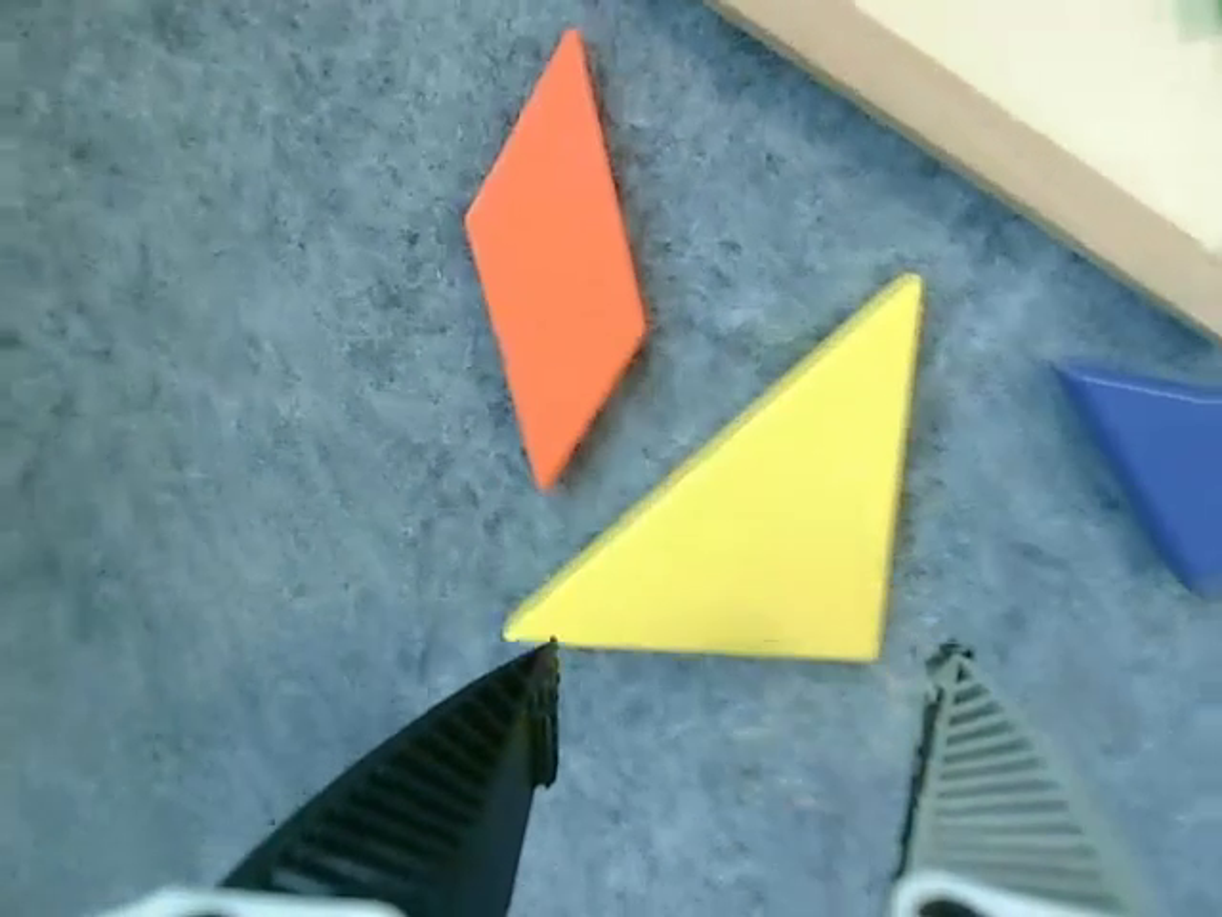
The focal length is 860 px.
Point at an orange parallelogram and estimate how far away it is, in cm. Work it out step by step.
Position in the image: (560, 287)
Edge pixels: (479, 277), (626, 243)
Size in the image = sqrt((626 - 479)^2 + (277 - 243)^2) = 151 px
True size: about 2.6 cm
Depth = focal length * true size / size in the image = 860 * 2.6 / 151 = 14.8 cm
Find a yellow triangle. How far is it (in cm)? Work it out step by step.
Position in the image: (764, 528)
Edge pixels: (704, 448), (878, 648)
Size in the image = sqrt((878 - 704)^2 + (648 - 448)^2) = 265 px
True size: about 5.3 cm
Depth = focal length * true size / size in the image = 860 * 5.3 / 265 = 17.2 cm
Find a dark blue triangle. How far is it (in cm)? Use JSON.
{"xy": [1156, 461], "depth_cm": 14.6}
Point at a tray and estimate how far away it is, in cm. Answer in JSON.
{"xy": [993, 136], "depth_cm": 13.4}
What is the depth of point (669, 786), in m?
0.193
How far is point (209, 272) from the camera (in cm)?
16.0
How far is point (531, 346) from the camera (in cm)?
15.1
